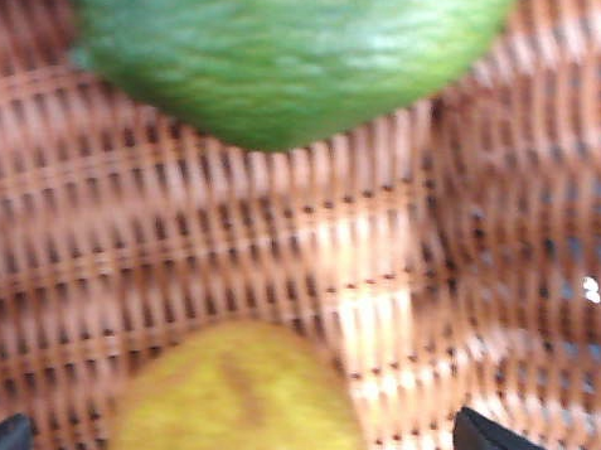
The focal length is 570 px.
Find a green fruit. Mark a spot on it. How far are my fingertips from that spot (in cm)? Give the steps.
Where the fingertips would meet: at (249, 427), depth ~ 12.3 cm
Green fruit: at (286, 48), depth ~ 9.4 cm
Forward = object depth - fingertip depth = 9.4 - 12.3 = -2.9 cm
Right of the fingertips ~ 0.6 cm
Down from the fingertips ~ -6.9 cm
Distance = sqrt(forward**2 + right**2 + down**2) = sqrt((-2.9)**2 + 0.6**2 + (-6.9)**2) = 7.5 cm
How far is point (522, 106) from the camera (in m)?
0.120
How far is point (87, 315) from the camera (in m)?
0.148
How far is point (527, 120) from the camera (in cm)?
12.0
